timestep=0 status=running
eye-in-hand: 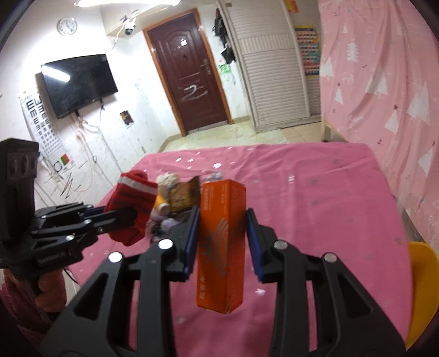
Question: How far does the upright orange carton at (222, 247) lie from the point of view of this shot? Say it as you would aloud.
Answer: ten centimetres

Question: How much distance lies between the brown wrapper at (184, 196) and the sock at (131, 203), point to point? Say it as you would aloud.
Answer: seven centimetres

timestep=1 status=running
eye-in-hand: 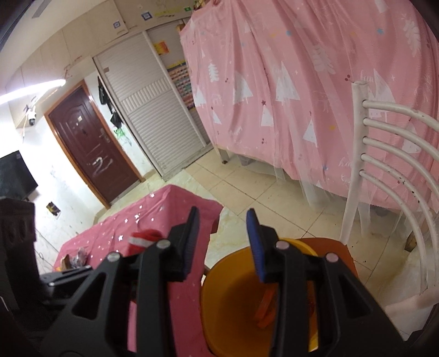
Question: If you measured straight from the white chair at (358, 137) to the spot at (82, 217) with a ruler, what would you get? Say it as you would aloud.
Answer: three hundred six centimetres

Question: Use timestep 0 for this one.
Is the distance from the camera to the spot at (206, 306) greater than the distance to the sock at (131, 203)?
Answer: no

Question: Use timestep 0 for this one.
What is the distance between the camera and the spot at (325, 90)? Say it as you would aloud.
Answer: one hundred twenty-one centimetres

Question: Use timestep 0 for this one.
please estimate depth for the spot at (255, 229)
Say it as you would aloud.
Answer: ten centimetres

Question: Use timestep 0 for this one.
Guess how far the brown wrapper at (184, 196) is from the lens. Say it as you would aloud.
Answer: twenty-one centimetres

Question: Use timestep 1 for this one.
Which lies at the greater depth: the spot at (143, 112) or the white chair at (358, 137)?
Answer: the spot at (143, 112)

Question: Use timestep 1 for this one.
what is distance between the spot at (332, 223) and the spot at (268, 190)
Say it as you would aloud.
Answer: fifty-nine centimetres

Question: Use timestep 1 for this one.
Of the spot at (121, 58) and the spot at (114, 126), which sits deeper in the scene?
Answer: the spot at (114, 126)

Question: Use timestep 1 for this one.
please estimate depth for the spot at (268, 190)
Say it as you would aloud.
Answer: one hundred thirty-one centimetres

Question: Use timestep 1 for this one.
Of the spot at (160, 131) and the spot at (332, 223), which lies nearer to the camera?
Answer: the spot at (332, 223)

